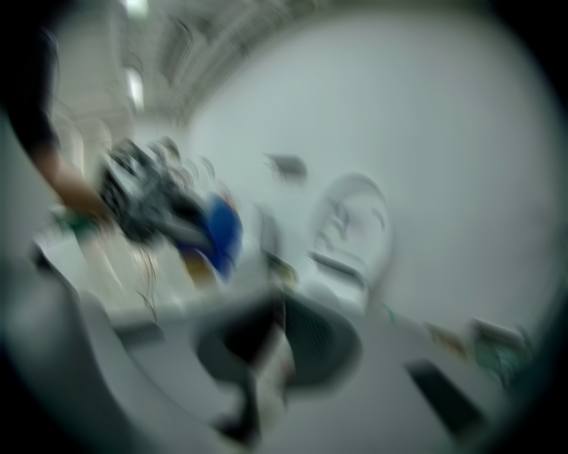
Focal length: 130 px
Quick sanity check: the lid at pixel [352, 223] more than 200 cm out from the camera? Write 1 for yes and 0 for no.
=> 0
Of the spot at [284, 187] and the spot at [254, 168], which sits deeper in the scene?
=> spot at [254, 168]
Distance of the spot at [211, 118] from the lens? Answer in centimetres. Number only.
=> 173.1
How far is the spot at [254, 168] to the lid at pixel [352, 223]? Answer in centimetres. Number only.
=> 108.6
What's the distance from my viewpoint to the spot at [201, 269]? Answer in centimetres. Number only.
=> 113.2
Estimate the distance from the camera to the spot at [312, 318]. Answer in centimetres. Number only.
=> 6.5
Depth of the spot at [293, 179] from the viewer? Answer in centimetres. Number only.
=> 104.5
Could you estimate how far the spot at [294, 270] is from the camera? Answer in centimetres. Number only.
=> 130.0
